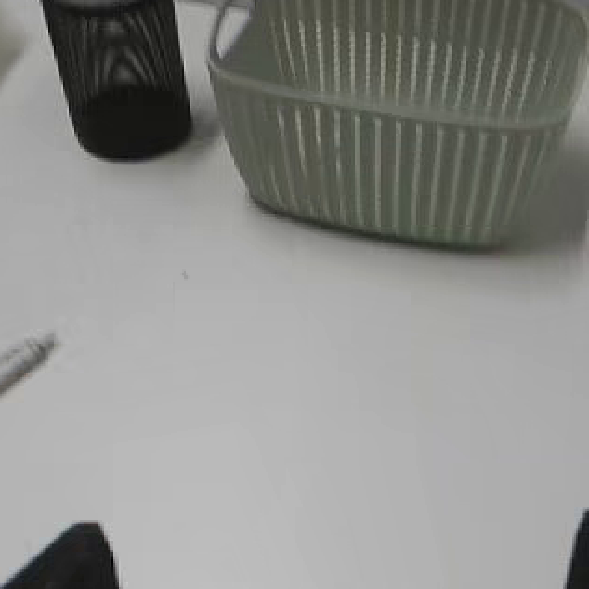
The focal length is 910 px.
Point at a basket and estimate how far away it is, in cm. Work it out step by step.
Position in the image: (394, 112)
Edges: (222, 117), (569, 117)
Size in pixels = 569 - 222 = 347 px
Physical size: about 18.8 cm
Distance from the camera = focal length * physical size / size in pixels = 910 * 18.8 / 347 = 49.3 cm
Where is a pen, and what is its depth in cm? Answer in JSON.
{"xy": [19, 363], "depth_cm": 46.8}
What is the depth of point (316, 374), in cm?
46.6
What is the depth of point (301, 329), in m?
0.487
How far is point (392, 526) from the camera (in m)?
0.406
